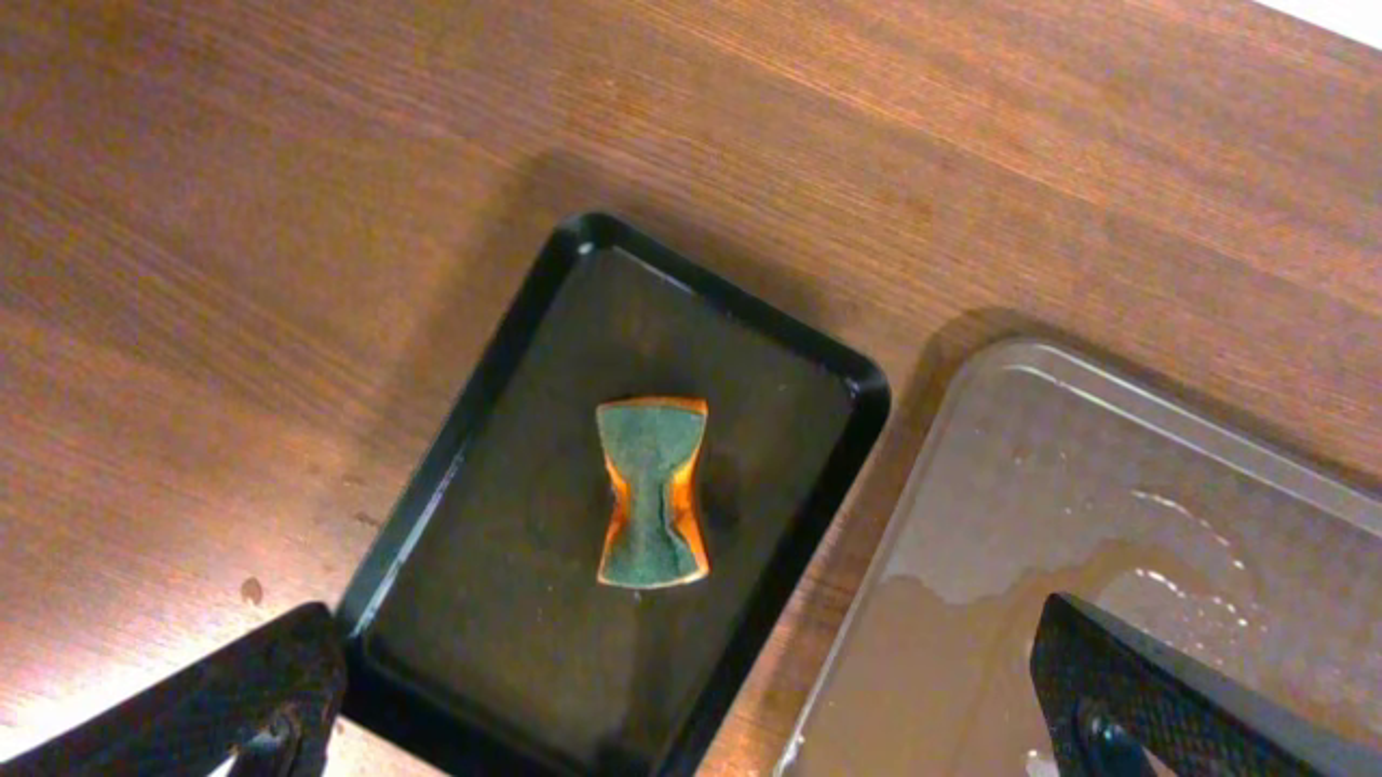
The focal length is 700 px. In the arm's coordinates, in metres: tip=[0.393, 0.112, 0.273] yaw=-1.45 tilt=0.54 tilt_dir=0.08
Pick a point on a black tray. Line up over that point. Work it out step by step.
Black tray: pixel (519, 344)
Going straight down, the gripper lands at: (678, 499)
Error right in the image ≈ -0.086 m
Error up in the image ≈ 0.079 m
Image right, in the arm's axes = (cos(yaw), sin(yaw)) = (cos(-1.45), sin(-1.45)) = (0.121, -0.993)
Image up, in the arm's axes = (-sin(yaw), cos(yaw)) = (0.993, 0.121)
Move = error right × image right + error up × image up = -0.086 × (0.121, -0.993) + 0.079 × (0.993, 0.121) = (0.068, 0.095) m
New position = tip + move = (0.393, 0.112) + (0.068, 0.095) = (0.461, 0.207) m
Distance to move = √(0.068² + 0.095²) = 0.117 m
Lined up to begin with (within 0.02 m)? 0.117 ≥ 0.02, so no
